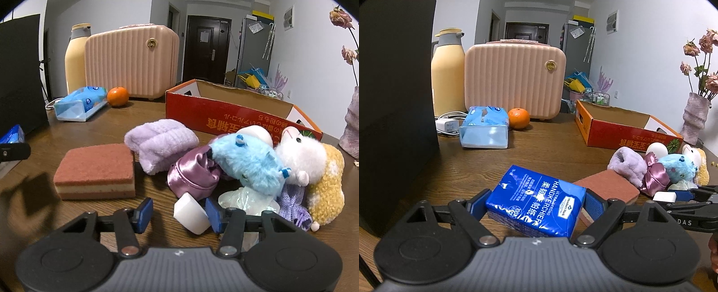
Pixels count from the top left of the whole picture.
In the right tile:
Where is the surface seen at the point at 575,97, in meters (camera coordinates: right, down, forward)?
(0.617, -0.860, 2.627)

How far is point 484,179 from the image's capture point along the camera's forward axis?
263mm

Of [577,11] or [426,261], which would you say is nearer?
[426,261]

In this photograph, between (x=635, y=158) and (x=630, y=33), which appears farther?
(x=630, y=33)

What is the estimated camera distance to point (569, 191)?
5.15 inches

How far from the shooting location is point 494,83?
0.448m

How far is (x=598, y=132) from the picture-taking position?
37.9cm

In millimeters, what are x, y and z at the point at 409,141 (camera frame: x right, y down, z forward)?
(-210, -15, 214)

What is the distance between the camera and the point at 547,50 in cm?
40.9

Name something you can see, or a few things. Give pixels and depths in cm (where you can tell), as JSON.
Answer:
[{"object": "pink case", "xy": [515, 78], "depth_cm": 44.6}, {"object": "vase", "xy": [696, 117]}, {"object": "black bag", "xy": [392, 101]}, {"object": "yellow flask", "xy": [447, 74], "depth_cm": 43.4}, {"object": "wooden table", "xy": [543, 153], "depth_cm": 35.3}, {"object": "light-blue tissue pack", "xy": [484, 130], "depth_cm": 32.4}]

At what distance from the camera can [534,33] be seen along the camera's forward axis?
12.513ft

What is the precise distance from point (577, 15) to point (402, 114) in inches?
153.40

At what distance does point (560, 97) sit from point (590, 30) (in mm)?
2864

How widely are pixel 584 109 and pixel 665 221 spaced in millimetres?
413

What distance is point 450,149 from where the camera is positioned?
330mm

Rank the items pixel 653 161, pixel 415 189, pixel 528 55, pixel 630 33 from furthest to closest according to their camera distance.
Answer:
pixel 630 33
pixel 528 55
pixel 653 161
pixel 415 189

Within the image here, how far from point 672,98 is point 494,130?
4.051 feet

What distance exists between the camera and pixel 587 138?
40.0 cm
